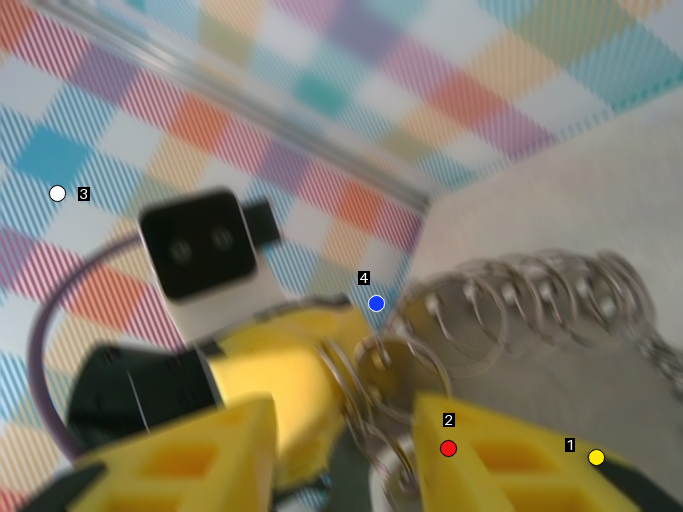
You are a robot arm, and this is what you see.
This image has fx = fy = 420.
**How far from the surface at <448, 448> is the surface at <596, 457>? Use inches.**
I get 0.9 inches.

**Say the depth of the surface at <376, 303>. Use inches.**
Approximately 33.7 inches.

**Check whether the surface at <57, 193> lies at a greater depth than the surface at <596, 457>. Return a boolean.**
True

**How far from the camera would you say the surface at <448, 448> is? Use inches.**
2.6 inches from the camera.

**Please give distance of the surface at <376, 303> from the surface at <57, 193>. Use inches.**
Roughly 23.7 inches.

